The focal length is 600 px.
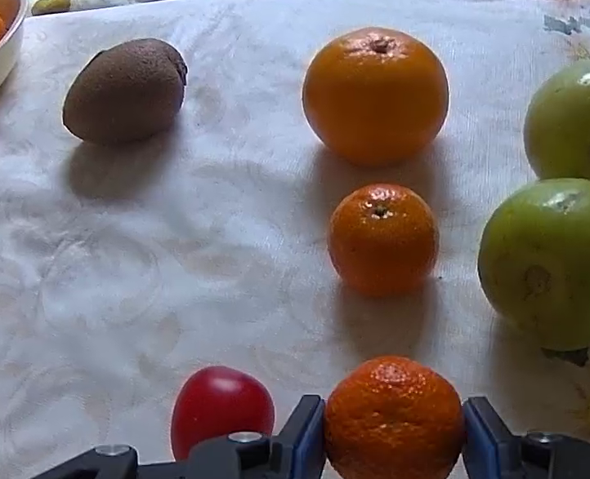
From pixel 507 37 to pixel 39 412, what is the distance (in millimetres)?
274

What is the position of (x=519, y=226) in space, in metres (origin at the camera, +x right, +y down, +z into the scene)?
(0.063, -0.004, 0.164)

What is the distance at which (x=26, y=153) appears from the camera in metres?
0.294

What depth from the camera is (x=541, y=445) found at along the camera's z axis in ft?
0.303

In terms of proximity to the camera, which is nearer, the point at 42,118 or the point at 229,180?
the point at 229,180

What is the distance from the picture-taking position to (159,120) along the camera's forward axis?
0.870 ft

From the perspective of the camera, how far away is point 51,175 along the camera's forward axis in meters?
0.277

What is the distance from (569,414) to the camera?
16.2 cm

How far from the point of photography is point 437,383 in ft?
0.399

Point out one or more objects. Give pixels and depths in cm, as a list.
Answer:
- small mandarin (393, 427): 11.5 cm

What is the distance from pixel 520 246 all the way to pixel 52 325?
16.9cm

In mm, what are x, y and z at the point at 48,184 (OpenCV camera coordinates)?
(-117, -26, 272)

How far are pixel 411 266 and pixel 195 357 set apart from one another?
7.7 centimetres

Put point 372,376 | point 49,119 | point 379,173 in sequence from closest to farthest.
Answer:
1. point 372,376
2. point 379,173
3. point 49,119

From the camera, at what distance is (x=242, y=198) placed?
0.242m

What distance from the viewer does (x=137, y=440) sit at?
0.604 feet

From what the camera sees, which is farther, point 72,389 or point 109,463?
point 72,389

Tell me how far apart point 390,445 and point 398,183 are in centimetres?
13.7
